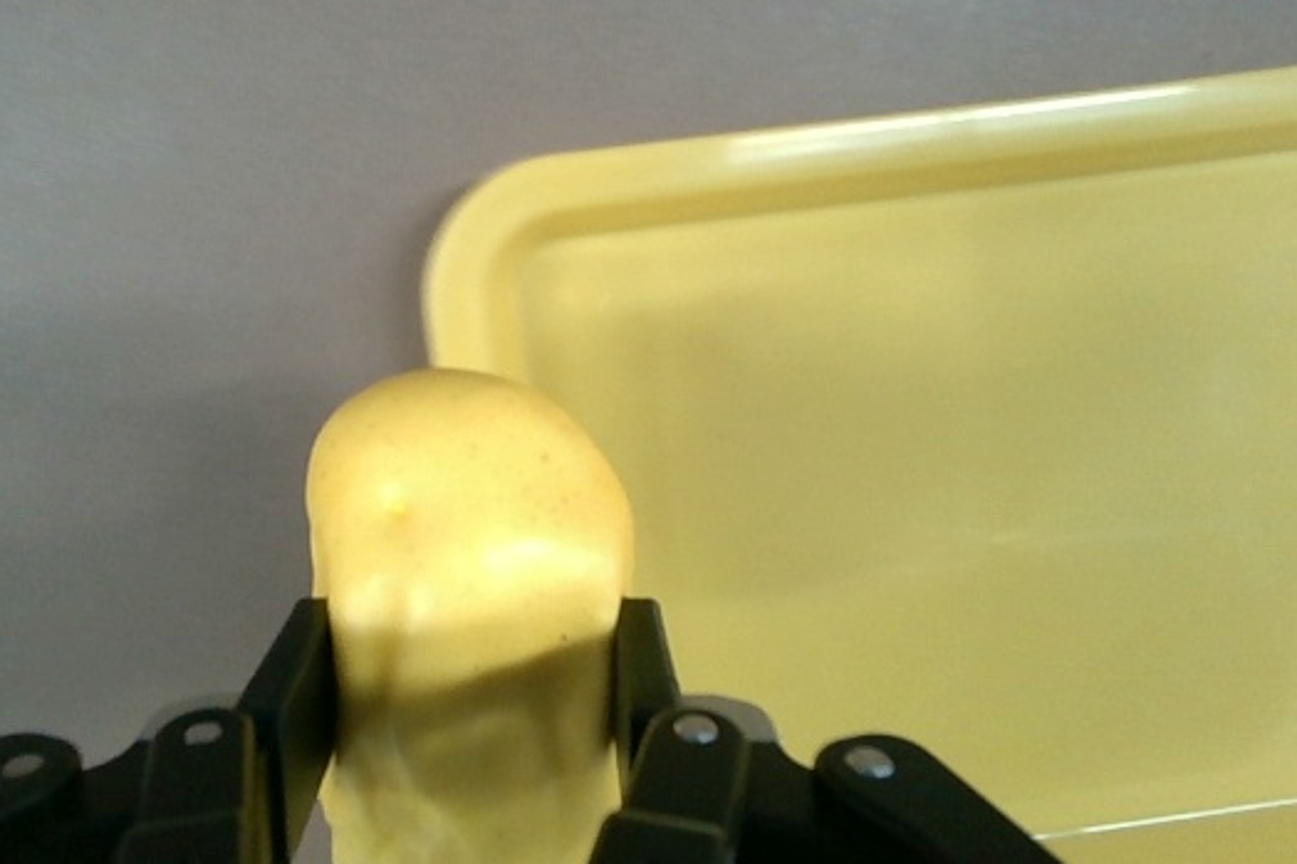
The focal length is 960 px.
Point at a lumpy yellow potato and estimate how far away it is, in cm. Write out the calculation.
Location: (471, 528)
Edges: (335, 641), (610, 641)
Span in the image = 610 - 335 = 275 px
Real span ≈ 4.3 cm
Depth = focal length * real span / span in the image = 960 * 4.3 / 275 = 15.0 cm
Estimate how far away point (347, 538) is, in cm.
14.8
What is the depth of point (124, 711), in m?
0.295
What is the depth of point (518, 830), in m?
0.148
